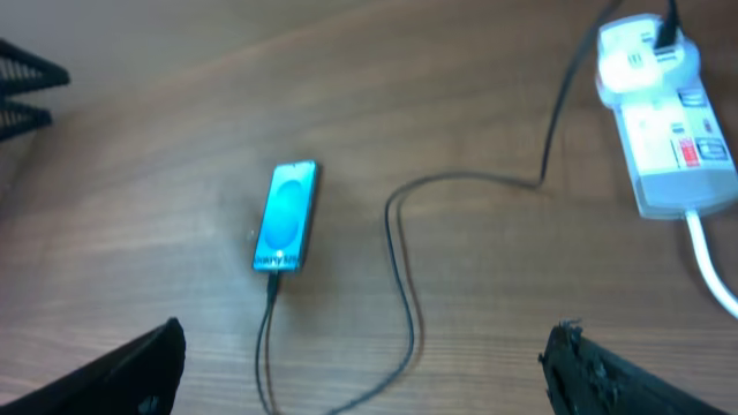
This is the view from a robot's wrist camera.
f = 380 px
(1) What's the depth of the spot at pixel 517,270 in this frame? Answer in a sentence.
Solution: The spot at pixel 517,270 appears at a camera distance of 34.0 centimeters.
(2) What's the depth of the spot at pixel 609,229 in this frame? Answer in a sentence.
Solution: The spot at pixel 609,229 appears at a camera distance of 32.5 centimeters.
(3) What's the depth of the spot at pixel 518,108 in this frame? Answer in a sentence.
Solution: The spot at pixel 518,108 appears at a camera distance of 41.3 centimeters.
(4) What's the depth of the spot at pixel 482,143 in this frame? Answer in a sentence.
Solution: The spot at pixel 482,143 appears at a camera distance of 41.1 centimeters.
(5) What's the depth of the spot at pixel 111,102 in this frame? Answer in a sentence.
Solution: The spot at pixel 111,102 appears at a camera distance of 81.5 centimeters.
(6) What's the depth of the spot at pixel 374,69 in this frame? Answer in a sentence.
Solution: The spot at pixel 374,69 appears at a camera distance of 53.1 centimeters.
